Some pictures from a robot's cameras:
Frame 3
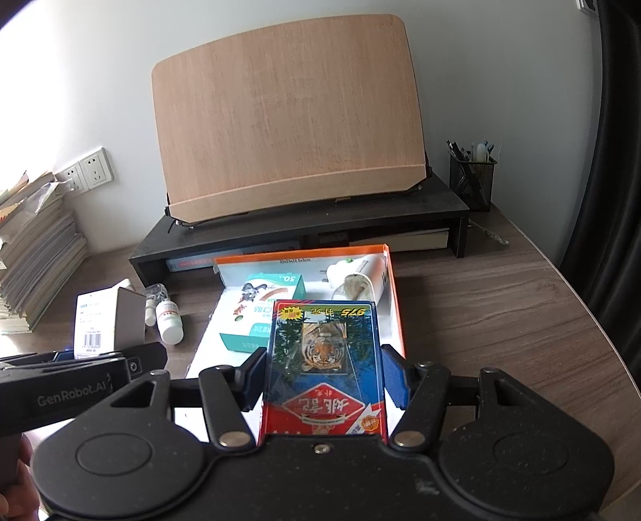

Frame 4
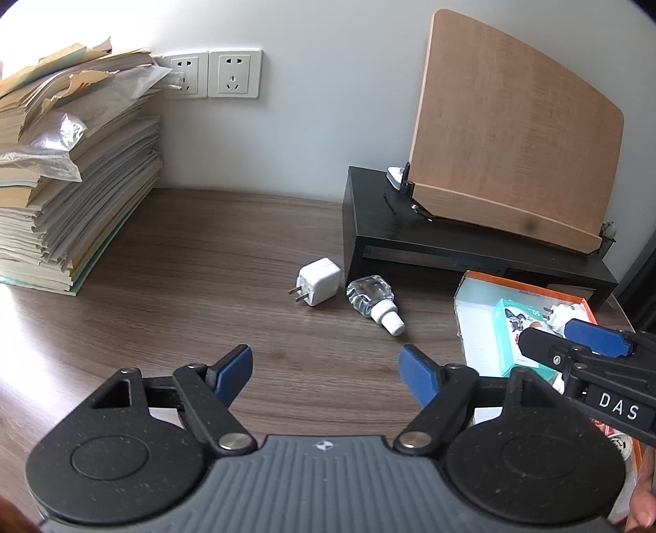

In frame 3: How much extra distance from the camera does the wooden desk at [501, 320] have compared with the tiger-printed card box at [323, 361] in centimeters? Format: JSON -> {"value_cm": 16.3}
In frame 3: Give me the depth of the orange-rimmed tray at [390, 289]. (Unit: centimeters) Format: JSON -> {"value_cm": 30.9}
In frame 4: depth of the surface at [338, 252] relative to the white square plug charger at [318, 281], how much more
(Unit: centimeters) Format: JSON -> {"value_cm": 10.0}
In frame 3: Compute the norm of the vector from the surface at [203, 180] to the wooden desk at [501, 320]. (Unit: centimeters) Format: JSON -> {"value_cm": 43.9}
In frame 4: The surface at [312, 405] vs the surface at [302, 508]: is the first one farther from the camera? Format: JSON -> {"value": true}
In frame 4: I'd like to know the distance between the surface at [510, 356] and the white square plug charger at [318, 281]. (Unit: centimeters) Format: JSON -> {"value_cm": 22.6}
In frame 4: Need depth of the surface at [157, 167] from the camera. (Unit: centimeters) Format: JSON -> {"value_cm": 45.9}
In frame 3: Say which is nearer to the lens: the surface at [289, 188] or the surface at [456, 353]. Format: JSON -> {"value": "surface at [456, 353]"}
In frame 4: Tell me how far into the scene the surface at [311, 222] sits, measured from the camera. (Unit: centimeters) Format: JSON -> {"value_cm": 45.9}
